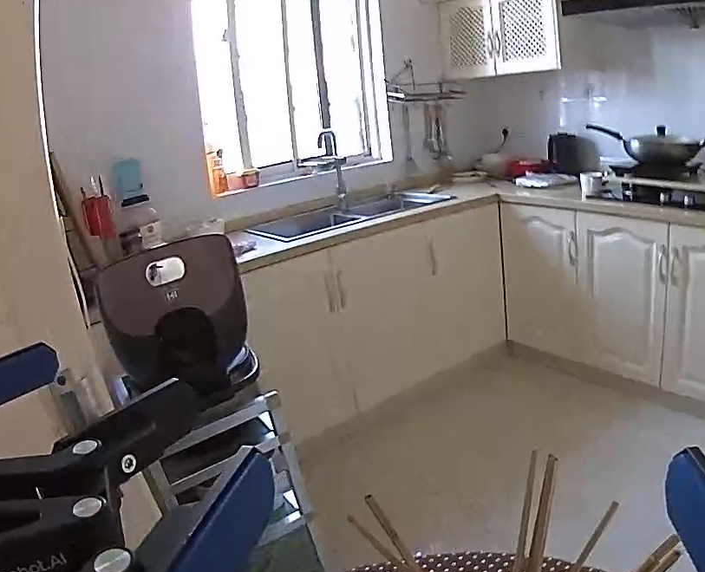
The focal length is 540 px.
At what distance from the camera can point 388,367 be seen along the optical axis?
6.795 ft

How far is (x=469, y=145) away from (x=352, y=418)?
1644mm

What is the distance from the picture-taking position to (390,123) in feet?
8.41

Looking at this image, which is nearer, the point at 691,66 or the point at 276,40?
the point at 691,66

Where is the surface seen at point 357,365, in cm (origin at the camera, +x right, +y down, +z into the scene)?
(1.6, 29.3, 198.6)

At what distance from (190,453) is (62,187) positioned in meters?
0.94

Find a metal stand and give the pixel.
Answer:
[272,453]

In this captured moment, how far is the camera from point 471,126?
9.192 feet

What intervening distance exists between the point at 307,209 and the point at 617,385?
60.41 inches

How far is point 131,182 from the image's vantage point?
1842mm

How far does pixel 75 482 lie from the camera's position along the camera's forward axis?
11.2 centimetres

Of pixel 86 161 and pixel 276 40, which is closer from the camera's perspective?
pixel 86 161

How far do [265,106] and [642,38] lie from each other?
1.70m

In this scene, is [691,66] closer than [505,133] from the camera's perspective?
Yes

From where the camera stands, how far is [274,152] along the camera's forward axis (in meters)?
2.37

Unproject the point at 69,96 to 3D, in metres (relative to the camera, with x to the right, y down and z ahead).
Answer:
(-1.087, -0.692, 1.710)

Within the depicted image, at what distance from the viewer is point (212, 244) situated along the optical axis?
0.95m

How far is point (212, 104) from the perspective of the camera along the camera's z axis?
7.124 feet
